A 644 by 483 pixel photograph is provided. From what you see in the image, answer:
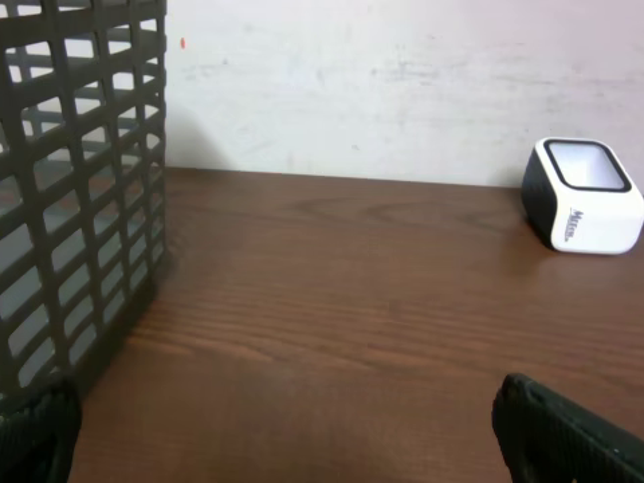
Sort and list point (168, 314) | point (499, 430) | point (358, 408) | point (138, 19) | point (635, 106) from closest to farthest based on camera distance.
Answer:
point (499, 430)
point (138, 19)
point (358, 408)
point (168, 314)
point (635, 106)

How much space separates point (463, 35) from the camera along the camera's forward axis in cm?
52.1

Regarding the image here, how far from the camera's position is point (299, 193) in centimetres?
56.4

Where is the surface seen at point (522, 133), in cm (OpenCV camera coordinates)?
(25.5, -13.8, 57.9)

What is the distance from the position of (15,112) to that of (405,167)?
0.50m

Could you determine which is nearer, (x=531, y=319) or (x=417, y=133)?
(x=531, y=319)

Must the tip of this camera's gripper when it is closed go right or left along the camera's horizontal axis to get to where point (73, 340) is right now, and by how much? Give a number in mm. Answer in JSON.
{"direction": "left", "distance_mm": 134}

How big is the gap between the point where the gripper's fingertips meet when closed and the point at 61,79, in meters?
0.18

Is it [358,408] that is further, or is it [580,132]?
[580,132]

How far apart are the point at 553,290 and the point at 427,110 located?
0.27 m

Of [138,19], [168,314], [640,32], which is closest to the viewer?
[138,19]

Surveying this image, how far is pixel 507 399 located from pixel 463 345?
0.892ft

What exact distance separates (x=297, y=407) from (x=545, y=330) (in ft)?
0.73

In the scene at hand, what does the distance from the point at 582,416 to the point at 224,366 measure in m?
0.27

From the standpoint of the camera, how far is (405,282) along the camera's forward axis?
16.44 inches

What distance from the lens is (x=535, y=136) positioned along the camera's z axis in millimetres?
580

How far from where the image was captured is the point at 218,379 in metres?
0.30

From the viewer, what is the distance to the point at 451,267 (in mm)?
445

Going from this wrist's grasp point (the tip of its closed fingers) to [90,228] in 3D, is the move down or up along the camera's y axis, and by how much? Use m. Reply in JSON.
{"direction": "up", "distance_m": 0.041}

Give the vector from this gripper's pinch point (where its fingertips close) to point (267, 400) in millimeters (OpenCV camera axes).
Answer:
(-28, 74, 198)

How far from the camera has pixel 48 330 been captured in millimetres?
213

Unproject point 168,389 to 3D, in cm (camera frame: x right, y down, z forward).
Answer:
(-10.6, 10.3, 29.2)

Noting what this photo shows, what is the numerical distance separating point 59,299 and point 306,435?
0.17 m

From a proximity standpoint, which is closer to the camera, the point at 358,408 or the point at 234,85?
the point at 358,408

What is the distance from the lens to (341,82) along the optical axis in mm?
549

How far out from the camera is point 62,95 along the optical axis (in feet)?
0.62

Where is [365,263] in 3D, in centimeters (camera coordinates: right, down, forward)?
(4.2, 2.2, 43.9)
